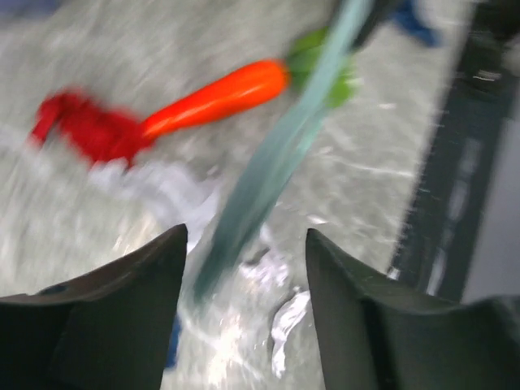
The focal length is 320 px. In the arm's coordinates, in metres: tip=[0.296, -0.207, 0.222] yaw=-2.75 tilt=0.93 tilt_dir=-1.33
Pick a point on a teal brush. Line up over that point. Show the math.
Teal brush: at (275, 150)
Going straight down, the gripper lands at: (217, 219)
Gap right in the picture ≈ 0.007 m
Gap up in the picture ≈ 0.035 m
Picture right, in the arm's axes = (cos(yaw), sin(yaw)) = (cos(-2.75), sin(-2.75)) = (-0.924, -0.382)
Picture up, in the arm's axes = (-sin(yaw), cos(yaw)) = (0.382, -0.924)
Move = gap right · picture right + gap up · picture up = 0.007 · (-0.924, -0.382) + 0.035 · (0.382, -0.924) = (0.007, -0.035) m
Goal = tip + move = (0.296, -0.207) + (0.007, -0.035) = (0.303, -0.242) m
Length of the move = √(0.007² + (-0.035)²) = 0.036 m
Already lined up (within 0.02 m)? 0.036 ≥ 0.02, so no
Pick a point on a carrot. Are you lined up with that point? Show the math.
Carrot: at (257, 83)
Going straight down, the gripper lands at: (217, 219)
Gap right in the picture ≈ 0.037 m
Gap up in the picture ≈ 0.145 m
Picture right, in the arm's axes = (cos(yaw), sin(yaw)) = (cos(-2.75), sin(-2.75)) = (-0.924, -0.382)
Picture up, in the arm's axes = (-sin(yaw), cos(yaw)) = (0.382, -0.924)
Move = gap right · picture right + gap up · picture up = 0.037 · (-0.924, -0.382) + 0.145 · (0.382, -0.924) = (0.021, -0.148) m
Goal = tip + move = (0.296, -0.207) + (0.021, -0.148) = (0.317, -0.355) m
Length of the move = √(0.021² + (-0.148)²) = 0.149 m
Lined up (within 0.02 m)? 0.149 ≥ 0.02, so no
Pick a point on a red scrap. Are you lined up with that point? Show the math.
Red scrap: at (106, 136)
Going straight down, the gripper lands at: (217, 219)
Gap right in the picture ≈ -0.110 m
Gap up in the picture ≈ 0.080 m
Picture right, in the arm's axes = (cos(yaw), sin(yaw)) = (cos(-2.75), sin(-2.75)) = (-0.924, -0.382)
Picture up, in the arm's axes = (-sin(yaw), cos(yaw)) = (0.382, -0.924)
Move = gap right · picture right + gap up · picture up = -0.110 · (-0.924, -0.382) + 0.080 · (0.382, -0.924) = (0.132, -0.032) m
Goal = tip + move = (0.296, -0.207) + (0.132, -0.032) = (0.428, -0.239) m
Length of the move = √(0.132² + (-0.032)²) = 0.136 m
Lined up (within 0.02 m)? 0.136 ≥ 0.02, so no
